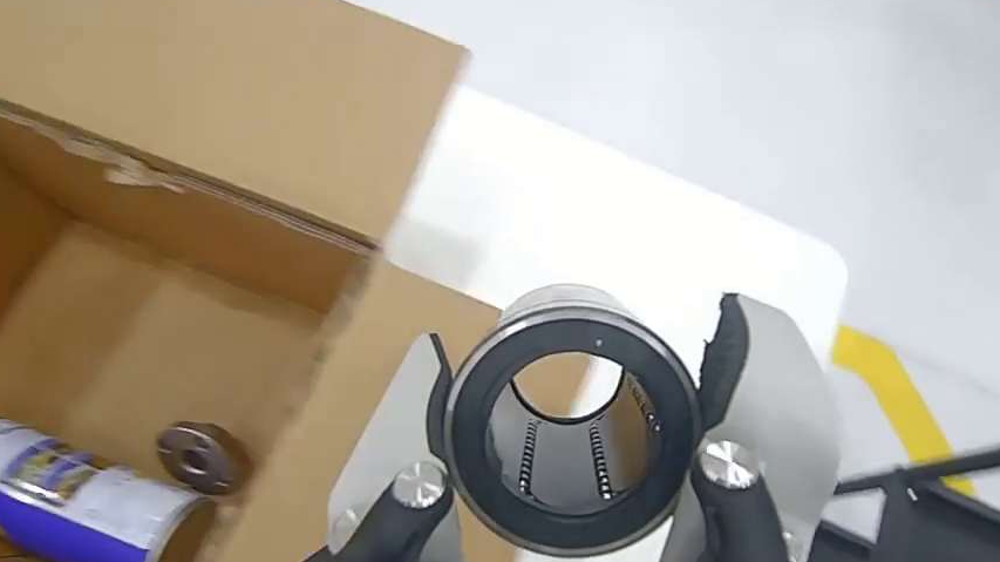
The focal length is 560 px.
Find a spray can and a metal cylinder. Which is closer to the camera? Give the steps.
Spray can: pixel (83, 512), depth ≈ 30.7 cm
Metal cylinder: pixel (589, 481), depth ≈ 11.3 cm
Depths: 11.3 < 30.7
Closer: metal cylinder
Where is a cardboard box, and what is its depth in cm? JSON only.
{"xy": [126, 202], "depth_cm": 34.3}
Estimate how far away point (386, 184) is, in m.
0.287
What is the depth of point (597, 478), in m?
0.114
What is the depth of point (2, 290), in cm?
38.9
